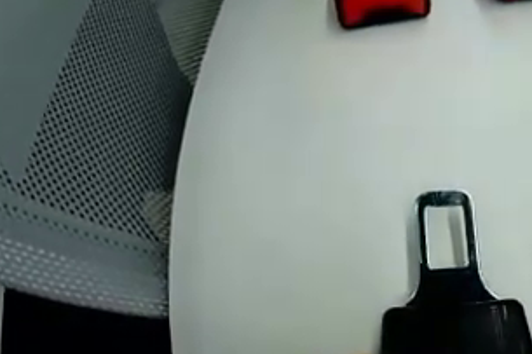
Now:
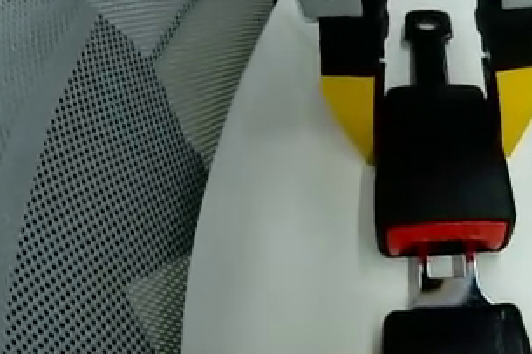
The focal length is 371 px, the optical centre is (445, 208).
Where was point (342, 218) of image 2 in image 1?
[313, 18]
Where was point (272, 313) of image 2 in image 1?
[260, 78]
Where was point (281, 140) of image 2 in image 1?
out of view
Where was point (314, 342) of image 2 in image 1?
[290, 87]
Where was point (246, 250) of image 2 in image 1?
[242, 50]
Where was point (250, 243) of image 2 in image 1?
[245, 45]
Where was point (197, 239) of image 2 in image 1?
[204, 56]
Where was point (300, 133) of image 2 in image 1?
out of view
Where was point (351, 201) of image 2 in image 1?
[320, 8]
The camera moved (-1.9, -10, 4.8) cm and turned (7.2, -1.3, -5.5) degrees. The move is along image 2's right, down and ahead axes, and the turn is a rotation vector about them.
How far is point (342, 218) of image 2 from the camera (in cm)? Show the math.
Match in image 1: (313, 18)
Lens distortion: too large to triangulate
Depth by eye ≈ 15.8 cm
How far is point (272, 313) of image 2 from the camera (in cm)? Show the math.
Match in image 1: (260, 78)
Lens distortion: too large to triangulate
Depth by eye ≈ 13.7 cm
